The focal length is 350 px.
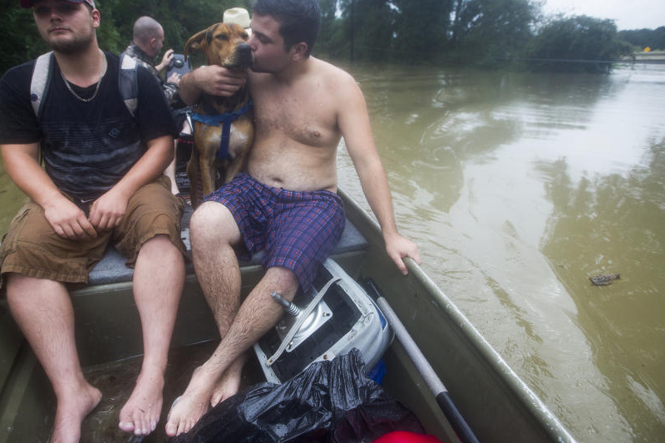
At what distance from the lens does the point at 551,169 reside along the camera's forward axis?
5.82 metres

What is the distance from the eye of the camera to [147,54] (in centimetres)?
401

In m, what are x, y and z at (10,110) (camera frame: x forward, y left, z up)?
(1.59, 1.59, 0.55)

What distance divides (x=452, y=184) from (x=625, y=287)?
7.85 feet

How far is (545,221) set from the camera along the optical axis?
14.1ft

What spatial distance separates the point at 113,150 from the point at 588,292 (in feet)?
12.4

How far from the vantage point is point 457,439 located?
1363mm

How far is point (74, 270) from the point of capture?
152cm

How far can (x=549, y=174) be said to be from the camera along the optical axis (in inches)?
222

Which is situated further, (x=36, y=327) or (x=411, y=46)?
(x=411, y=46)

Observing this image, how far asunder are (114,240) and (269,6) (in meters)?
1.48

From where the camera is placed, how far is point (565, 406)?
2.30m

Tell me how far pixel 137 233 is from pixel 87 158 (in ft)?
1.78

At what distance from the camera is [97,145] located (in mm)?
1767

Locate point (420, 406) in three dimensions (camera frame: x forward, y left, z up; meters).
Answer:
(1.56, -0.36, -0.78)

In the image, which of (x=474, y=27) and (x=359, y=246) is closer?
(x=359, y=246)

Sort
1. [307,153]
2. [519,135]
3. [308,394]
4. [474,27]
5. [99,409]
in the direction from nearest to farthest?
[308,394] → [99,409] → [307,153] → [519,135] → [474,27]

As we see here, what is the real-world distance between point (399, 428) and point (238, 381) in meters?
0.73

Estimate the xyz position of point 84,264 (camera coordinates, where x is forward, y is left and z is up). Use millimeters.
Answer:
(1582, 1172, -202)

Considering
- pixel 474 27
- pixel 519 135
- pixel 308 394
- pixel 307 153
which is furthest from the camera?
pixel 474 27

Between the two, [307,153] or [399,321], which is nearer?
[399,321]

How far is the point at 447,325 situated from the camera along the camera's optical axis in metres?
1.49

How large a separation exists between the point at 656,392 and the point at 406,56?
93.4 feet
